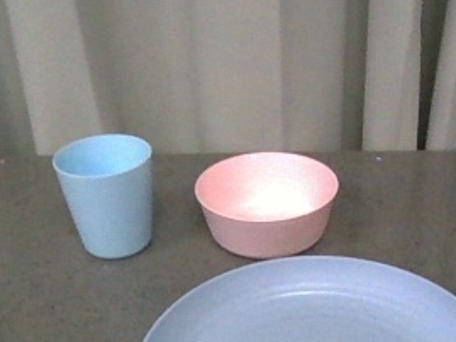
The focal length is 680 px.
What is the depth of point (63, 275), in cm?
53.4
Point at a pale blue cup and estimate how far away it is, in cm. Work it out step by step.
Pixel: (121, 214)
Edges: (102, 136), (102, 258)
Size in the image = 258 - 136 = 122 px
Actual size ≈ 10.2 cm
Depth = focal length * actual size / size in the image = 680 * 10.2 / 122 = 56.9 cm
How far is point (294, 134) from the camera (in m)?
0.712
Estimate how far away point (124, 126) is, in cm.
73.0
